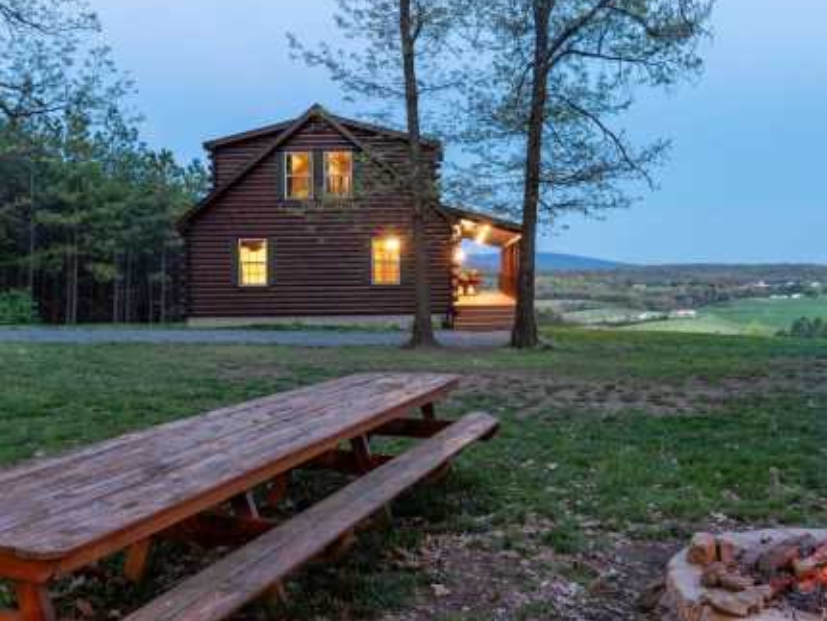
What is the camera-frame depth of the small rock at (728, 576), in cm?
321.1
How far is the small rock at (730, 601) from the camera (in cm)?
302.4
